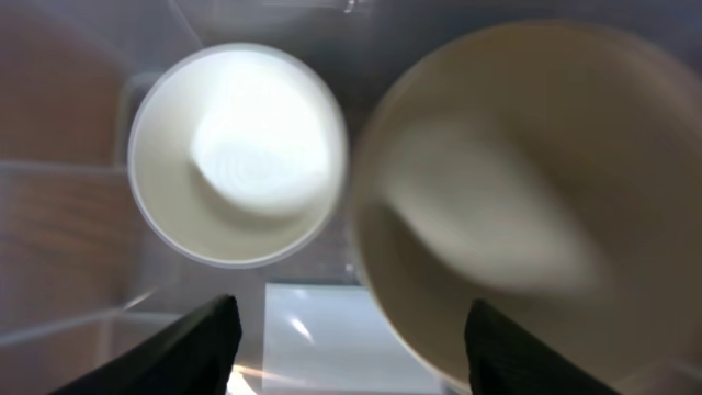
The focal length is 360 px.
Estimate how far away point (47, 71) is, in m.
0.27
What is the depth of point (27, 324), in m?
0.26
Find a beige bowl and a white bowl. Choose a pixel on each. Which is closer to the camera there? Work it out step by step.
Beige bowl: pixel (562, 91), depth ≈ 17.2 cm
White bowl: pixel (237, 157), depth ≈ 22.4 cm
Compare the depths: 17.2 < 22.4
Answer: beige bowl
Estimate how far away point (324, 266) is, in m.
0.26
